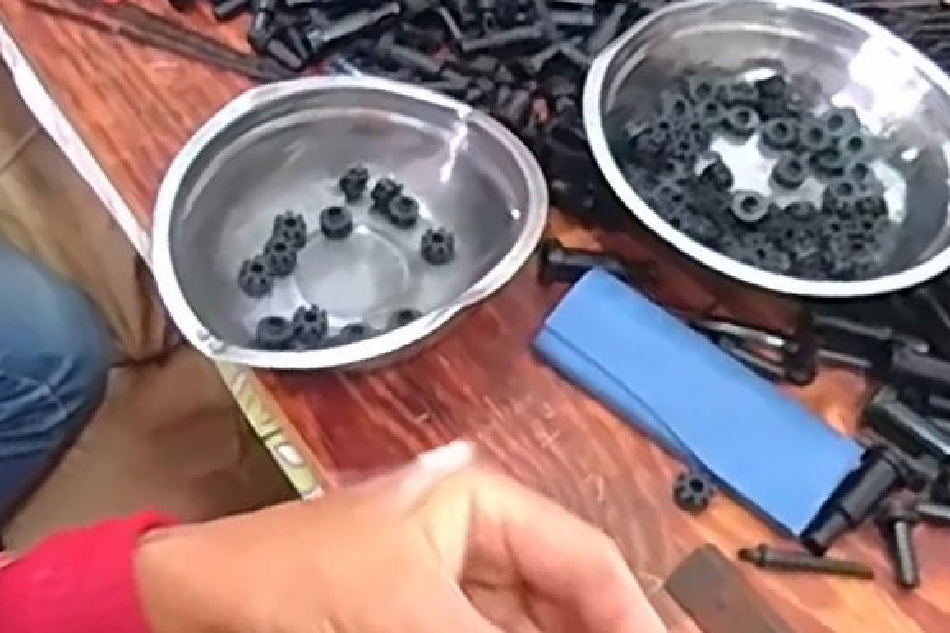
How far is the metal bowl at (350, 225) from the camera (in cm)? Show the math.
Edges: (151, 222), (547, 222)
Actual size ≈ 21.3 cm
Apparent size = 547 - 151 = 396 px
Focal length ≈ 1140 px
Depth = focal length · actual size / apparent size = 1140 · 21.3 / 396 = 61.3 cm
